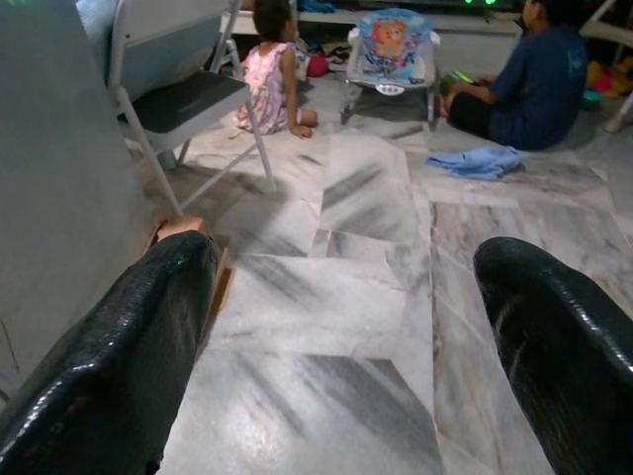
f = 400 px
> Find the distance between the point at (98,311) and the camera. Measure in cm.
6.4
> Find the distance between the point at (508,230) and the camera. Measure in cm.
124.4
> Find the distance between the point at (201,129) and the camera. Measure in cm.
98.0
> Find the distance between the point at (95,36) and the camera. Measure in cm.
72.2
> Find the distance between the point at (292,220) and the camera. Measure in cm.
125.9
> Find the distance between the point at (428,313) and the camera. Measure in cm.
101.0
